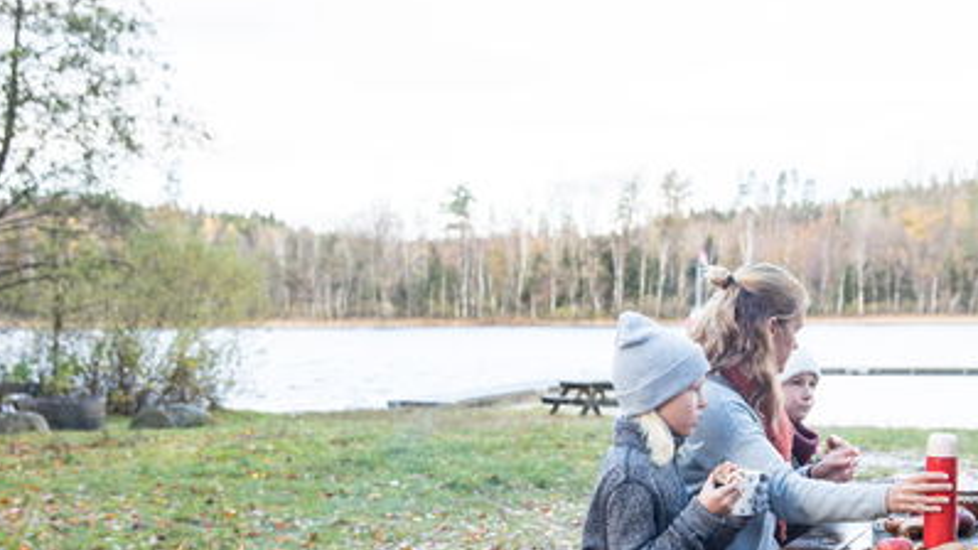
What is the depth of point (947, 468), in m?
3.230
